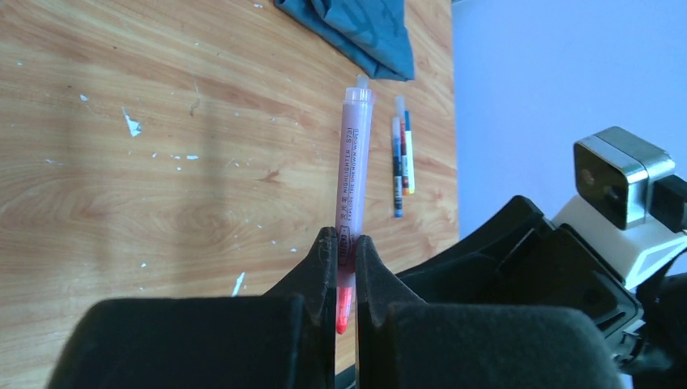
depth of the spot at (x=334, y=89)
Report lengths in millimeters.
389

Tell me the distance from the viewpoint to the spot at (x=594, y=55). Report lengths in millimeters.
669

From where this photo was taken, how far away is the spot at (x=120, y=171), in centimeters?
20.8

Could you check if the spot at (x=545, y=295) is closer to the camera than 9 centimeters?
Nope.

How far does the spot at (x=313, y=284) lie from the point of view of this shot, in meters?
0.088

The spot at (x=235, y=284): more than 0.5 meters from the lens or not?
Nope.

